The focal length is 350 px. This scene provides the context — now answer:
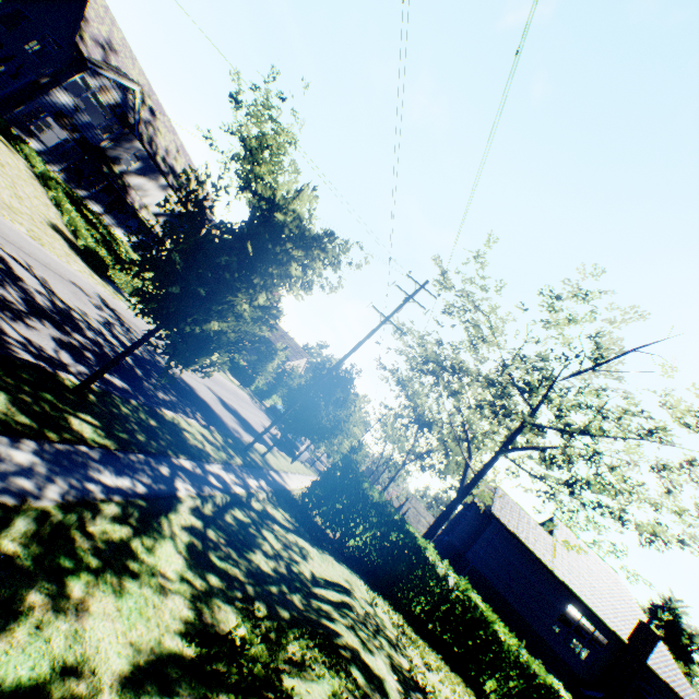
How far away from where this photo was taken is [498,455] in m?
16.1

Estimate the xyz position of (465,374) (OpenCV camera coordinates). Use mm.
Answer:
(5913, 1249, 17766)

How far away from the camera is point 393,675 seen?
306 inches

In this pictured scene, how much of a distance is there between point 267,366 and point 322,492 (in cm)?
2140

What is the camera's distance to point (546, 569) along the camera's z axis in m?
23.0

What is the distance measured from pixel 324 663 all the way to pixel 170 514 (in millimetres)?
3792

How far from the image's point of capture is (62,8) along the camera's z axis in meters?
25.5

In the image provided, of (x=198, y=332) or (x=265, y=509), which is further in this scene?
(x=265, y=509)

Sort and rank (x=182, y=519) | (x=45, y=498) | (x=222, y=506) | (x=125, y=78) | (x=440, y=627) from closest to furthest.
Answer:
(x=45, y=498)
(x=182, y=519)
(x=222, y=506)
(x=440, y=627)
(x=125, y=78)

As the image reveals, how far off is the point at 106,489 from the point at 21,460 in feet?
4.26

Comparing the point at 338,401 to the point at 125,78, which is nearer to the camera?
the point at 338,401

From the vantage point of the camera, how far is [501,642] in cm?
1425

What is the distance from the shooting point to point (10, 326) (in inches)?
277

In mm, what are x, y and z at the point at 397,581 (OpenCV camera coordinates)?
(2033, 9930, 14953)

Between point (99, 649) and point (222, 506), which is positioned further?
point (222, 506)

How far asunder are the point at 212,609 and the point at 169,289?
5201 mm

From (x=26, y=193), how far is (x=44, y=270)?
32.2 feet

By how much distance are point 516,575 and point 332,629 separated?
2110 cm

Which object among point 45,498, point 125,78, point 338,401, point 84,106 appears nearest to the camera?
point 45,498

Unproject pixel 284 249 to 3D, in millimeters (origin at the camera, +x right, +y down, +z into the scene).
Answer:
(-1443, -2219, 7762)

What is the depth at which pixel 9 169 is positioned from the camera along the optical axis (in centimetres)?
1756

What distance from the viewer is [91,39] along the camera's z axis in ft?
79.9

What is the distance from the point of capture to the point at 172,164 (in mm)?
34438
